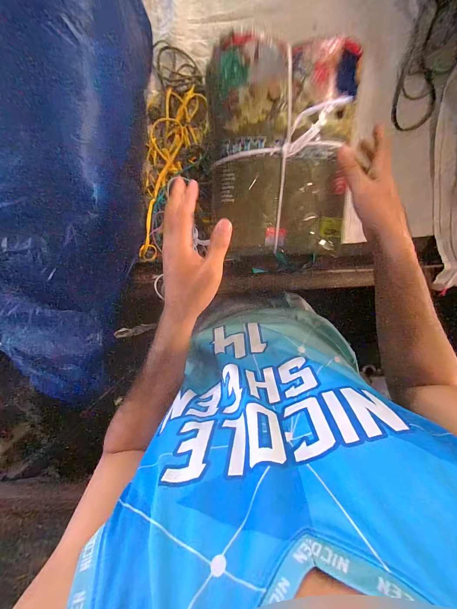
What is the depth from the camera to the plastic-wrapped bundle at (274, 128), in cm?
37.6
